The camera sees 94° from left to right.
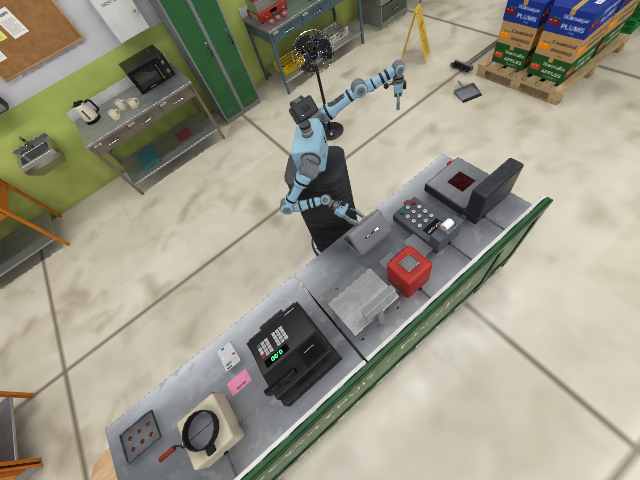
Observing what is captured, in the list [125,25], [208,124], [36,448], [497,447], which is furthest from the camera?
[208,124]

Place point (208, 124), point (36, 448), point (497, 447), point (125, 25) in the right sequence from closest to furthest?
point (497, 447), point (36, 448), point (125, 25), point (208, 124)

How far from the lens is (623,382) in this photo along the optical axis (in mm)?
1960

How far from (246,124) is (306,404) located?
12.488ft

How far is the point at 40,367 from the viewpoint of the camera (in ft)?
9.77

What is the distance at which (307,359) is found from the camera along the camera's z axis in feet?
4.67

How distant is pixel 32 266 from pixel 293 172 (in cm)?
395.9

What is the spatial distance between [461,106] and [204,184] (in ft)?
10.72

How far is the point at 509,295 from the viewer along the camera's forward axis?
2373mm

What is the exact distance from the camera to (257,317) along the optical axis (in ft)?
5.95

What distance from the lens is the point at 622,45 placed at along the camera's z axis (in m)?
3.34

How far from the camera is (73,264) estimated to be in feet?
11.79

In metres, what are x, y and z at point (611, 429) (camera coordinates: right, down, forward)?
(1.821, 1.184, 1.861)

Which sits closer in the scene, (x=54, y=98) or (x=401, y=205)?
(x=401, y=205)

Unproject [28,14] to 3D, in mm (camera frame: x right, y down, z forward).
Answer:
(-2795, -2162, 2857)

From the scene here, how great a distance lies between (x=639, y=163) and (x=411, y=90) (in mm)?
2398

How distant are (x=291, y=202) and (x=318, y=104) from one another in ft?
9.41

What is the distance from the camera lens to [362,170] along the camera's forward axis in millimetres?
3348

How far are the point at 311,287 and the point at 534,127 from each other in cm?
303.0

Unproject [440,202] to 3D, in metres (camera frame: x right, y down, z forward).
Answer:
(0.784, -0.244, 1.938)

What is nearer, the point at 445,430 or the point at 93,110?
the point at 445,430

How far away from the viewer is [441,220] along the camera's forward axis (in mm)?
1794

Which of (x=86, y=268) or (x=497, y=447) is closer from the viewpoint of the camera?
(x=497, y=447)
